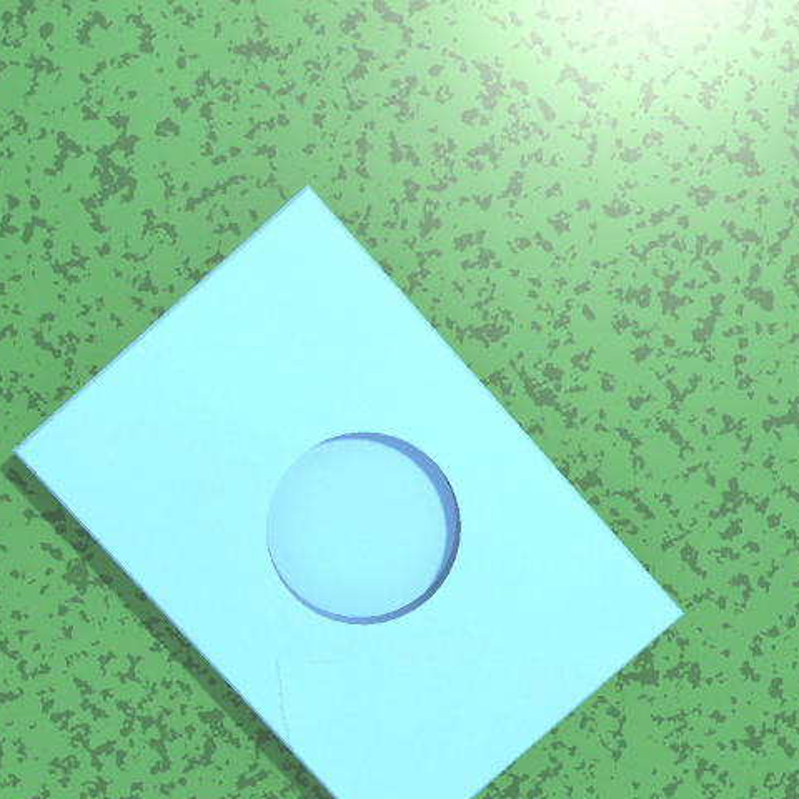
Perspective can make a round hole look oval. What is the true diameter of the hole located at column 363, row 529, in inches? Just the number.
1.0
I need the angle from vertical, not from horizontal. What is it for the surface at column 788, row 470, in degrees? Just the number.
90
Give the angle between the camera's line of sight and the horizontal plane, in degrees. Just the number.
82
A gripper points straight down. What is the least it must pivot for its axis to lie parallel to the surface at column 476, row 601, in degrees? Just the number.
90
